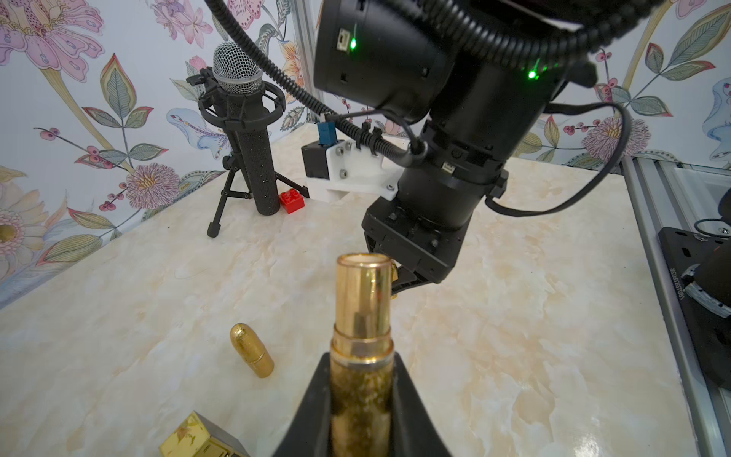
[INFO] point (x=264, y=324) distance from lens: 29.4 cm
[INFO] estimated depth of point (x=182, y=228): 43.1 cm
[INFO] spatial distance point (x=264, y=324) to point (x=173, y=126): 42.3 cm
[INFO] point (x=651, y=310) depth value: 27.1 cm
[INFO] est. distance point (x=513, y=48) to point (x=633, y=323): 31.6 cm
